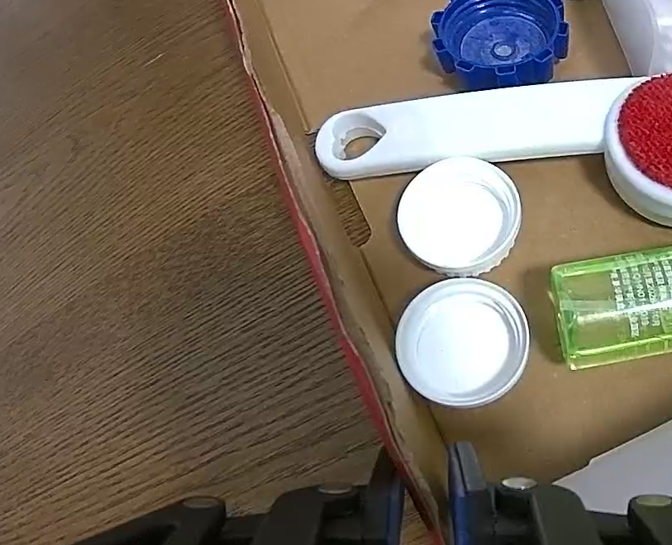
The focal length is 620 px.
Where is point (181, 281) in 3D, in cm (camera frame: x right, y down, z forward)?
(-6.5, 0.3, 25.4)

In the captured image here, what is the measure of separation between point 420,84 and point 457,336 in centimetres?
11.7

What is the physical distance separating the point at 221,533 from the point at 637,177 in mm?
162

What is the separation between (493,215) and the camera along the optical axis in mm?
202

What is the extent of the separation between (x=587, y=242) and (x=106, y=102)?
0.260 m

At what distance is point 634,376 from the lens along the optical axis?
18.0 cm

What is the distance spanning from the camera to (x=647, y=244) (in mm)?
192

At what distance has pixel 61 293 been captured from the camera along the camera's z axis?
27.8 centimetres

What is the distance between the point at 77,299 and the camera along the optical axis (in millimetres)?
273

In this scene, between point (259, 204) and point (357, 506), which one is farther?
point (259, 204)

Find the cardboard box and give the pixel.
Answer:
(300,187)

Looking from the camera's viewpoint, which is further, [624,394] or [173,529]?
[624,394]

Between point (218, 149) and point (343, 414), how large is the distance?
0.135 metres

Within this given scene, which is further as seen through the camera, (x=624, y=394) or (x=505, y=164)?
(x=505, y=164)

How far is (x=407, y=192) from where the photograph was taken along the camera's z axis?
0.693 feet

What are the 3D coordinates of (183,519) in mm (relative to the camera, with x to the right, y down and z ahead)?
(-23, 35, 82)

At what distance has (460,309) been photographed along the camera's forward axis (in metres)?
0.191

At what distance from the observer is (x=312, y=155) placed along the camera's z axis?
0.232 meters
